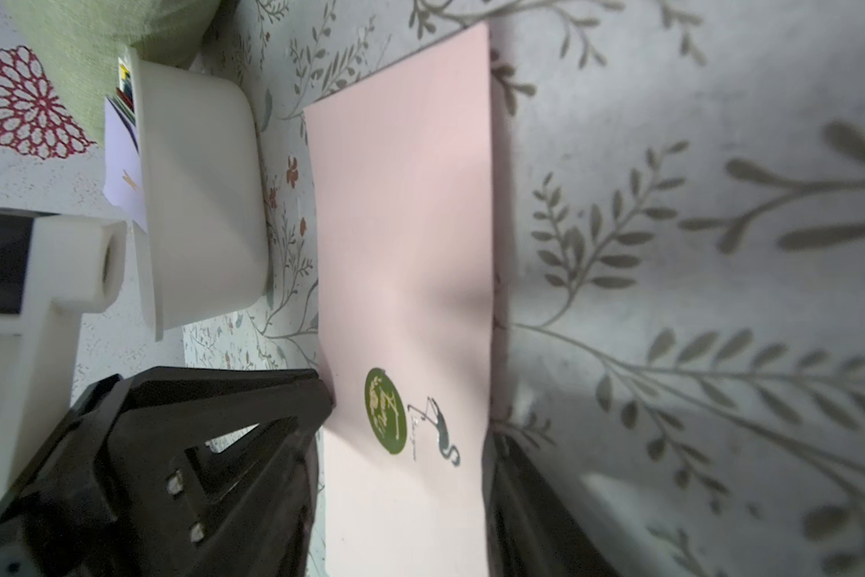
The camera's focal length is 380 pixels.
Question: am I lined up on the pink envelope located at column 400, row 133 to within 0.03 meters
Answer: No.

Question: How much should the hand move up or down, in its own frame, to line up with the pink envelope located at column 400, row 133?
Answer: Up by 0.062 meters.

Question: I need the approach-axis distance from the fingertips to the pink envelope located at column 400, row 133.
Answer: 0.063 meters.

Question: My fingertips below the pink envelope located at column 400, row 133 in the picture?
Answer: Yes.

